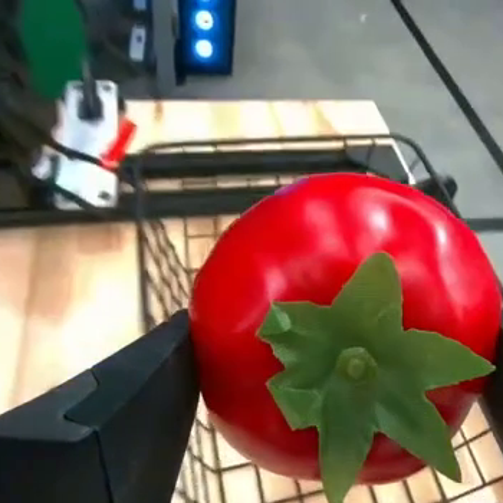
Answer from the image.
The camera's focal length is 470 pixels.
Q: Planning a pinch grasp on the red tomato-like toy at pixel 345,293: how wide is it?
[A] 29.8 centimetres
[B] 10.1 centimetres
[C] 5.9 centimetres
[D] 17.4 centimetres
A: C
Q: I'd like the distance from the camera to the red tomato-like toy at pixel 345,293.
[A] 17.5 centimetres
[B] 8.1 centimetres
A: B
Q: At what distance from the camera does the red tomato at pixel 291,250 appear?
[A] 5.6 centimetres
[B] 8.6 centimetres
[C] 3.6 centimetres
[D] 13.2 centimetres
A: B
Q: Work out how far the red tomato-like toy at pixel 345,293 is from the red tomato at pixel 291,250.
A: 1.3 centimetres
